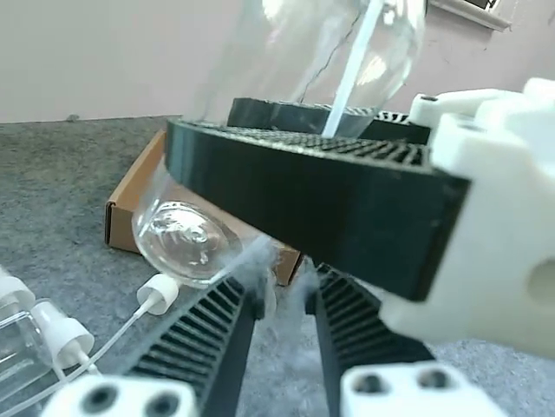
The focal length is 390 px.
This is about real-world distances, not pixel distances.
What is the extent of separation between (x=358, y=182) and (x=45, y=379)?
222 mm

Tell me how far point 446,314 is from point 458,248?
0.013 metres

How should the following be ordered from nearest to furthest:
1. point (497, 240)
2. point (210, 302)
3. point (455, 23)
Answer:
point (497, 240) < point (210, 302) < point (455, 23)

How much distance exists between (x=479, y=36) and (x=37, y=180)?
95.0cm

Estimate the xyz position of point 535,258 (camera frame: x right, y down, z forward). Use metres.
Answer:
(0.042, 0.008, 0.064)

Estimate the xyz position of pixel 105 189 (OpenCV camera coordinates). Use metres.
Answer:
(-0.162, -0.015, 0.371)

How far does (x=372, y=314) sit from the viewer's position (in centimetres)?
10.1

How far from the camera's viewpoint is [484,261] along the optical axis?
6.6 cm

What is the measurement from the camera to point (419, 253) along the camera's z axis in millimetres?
68

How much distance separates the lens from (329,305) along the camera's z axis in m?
0.108

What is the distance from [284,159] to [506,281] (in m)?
0.044

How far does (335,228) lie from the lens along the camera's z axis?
0.073m

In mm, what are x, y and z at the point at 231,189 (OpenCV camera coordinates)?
(-10, -4, 84)

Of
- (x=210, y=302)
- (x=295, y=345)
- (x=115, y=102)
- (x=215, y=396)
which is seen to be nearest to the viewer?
(x=215, y=396)

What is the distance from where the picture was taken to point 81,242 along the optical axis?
305 millimetres

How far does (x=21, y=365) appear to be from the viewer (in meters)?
0.214

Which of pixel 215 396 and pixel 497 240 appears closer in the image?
pixel 497 240

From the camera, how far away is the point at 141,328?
25.5 centimetres

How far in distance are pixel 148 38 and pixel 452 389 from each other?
0.504 meters

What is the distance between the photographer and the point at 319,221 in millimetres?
74

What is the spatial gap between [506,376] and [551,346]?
0.296m

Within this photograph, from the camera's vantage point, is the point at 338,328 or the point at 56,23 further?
the point at 56,23
